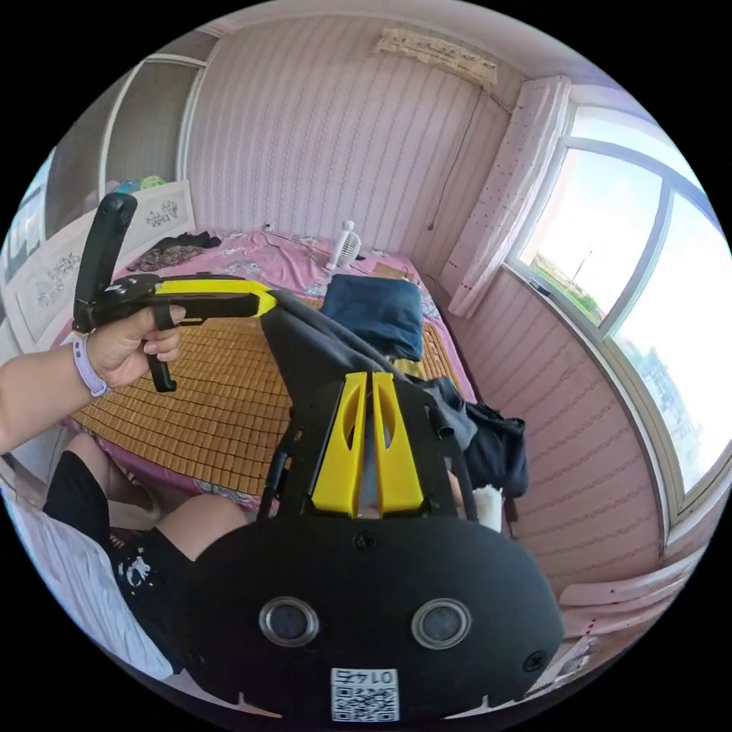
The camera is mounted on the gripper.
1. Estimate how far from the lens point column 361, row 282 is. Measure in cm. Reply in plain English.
Point column 361, row 282 is at a depth of 69 cm.
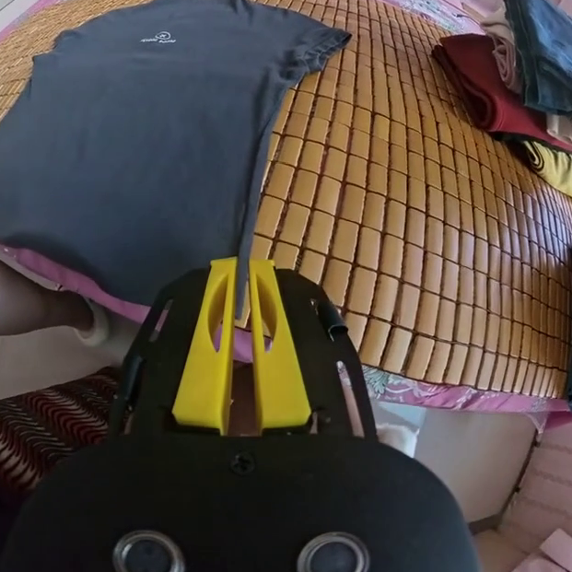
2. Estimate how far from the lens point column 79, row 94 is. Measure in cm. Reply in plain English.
Point column 79, row 94 is at a depth of 24 cm.
